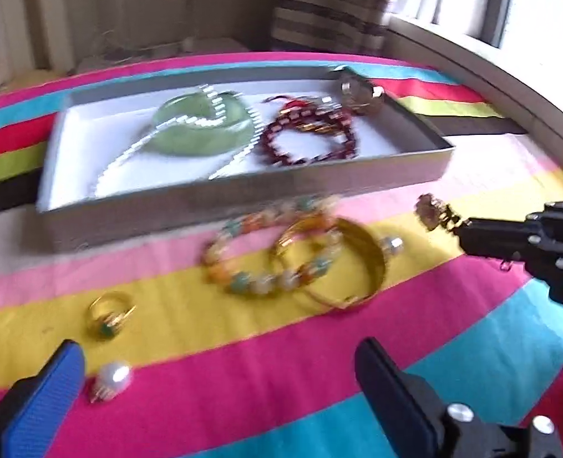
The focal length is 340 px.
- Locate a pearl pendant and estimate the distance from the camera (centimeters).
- (112, 379), 11.4 cm
